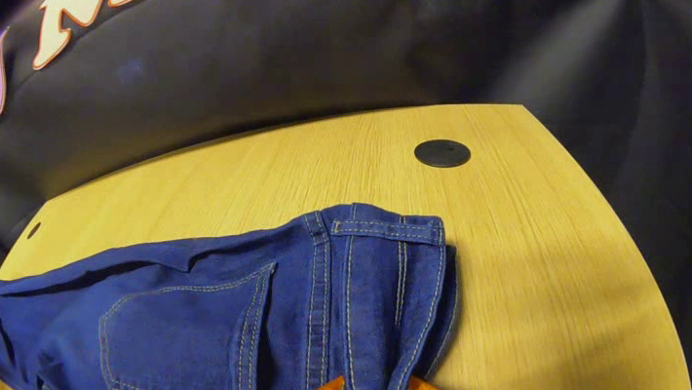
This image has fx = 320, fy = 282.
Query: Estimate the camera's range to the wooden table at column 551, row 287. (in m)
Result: Approximately 0.165 meters
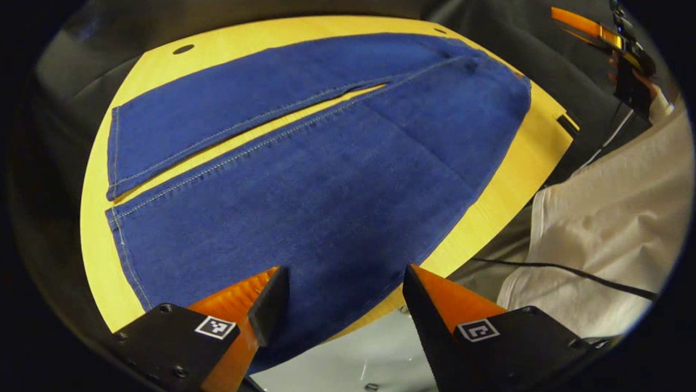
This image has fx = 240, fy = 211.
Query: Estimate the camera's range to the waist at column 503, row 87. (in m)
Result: Approximately 0.355 meters
